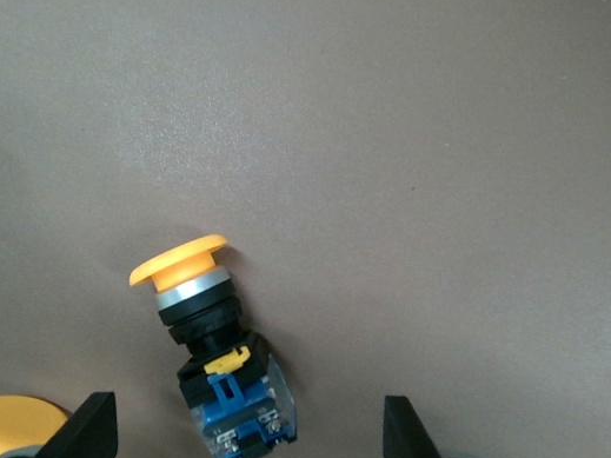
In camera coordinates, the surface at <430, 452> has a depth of 12 centimeters.
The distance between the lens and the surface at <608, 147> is 20 centimeters.
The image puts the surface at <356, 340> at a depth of 19 centimeters.
